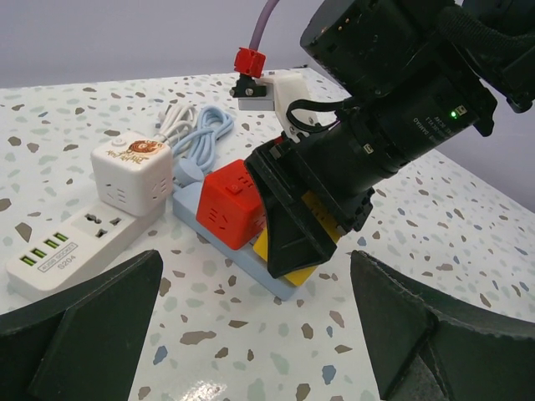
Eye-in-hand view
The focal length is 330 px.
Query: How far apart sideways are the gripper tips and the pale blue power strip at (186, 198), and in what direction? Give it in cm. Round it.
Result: 9 centimeters to the left.
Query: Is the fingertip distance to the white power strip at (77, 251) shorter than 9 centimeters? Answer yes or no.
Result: No.
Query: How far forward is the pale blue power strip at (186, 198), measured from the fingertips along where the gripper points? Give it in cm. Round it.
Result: 17 centimeters.
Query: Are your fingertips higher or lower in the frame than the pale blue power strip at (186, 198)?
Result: Lower.
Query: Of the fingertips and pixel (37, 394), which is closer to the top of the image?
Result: The fingertips.
